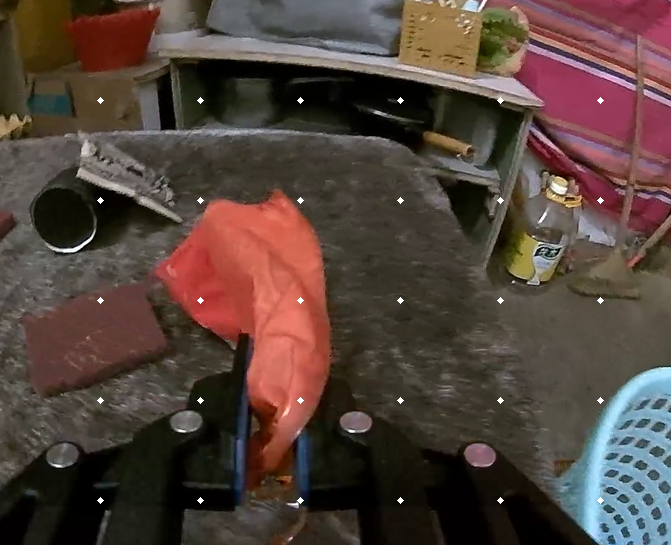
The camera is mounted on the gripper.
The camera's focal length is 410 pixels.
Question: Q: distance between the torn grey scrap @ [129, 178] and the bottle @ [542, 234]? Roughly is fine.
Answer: ~103 cm

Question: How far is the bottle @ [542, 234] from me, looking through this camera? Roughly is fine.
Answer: ~100 cm

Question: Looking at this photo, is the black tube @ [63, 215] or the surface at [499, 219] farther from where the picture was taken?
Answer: the surface at [499, 219]

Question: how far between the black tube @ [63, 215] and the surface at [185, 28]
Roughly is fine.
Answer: ~85 cm

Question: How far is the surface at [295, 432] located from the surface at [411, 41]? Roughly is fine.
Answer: ~77 cm

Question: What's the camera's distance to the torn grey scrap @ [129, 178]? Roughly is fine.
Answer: ~28 cm

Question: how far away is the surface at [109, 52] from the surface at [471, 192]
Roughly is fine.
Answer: ~88 cm

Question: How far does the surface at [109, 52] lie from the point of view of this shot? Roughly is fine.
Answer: ~66 cm

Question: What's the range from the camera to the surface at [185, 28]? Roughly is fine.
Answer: ~85 cm

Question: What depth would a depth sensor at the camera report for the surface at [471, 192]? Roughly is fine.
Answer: ~91 cm

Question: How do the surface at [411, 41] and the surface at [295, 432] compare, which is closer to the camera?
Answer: the surface at [295, 432]

